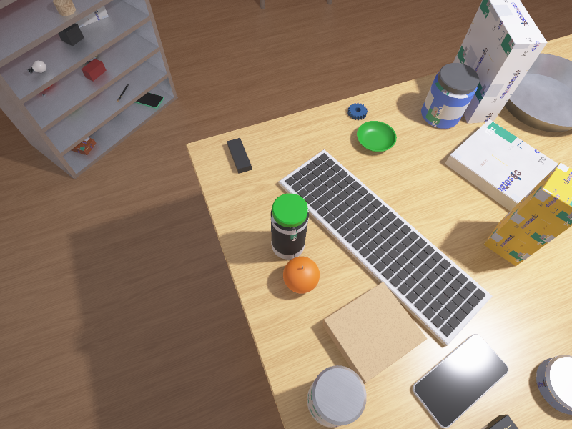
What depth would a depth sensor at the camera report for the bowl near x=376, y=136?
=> 89.6 centimetres
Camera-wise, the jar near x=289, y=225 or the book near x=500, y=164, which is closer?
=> the jar
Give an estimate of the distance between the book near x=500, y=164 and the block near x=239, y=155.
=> 54.8 centimetres
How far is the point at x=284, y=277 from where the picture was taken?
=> 69.2 centimetres
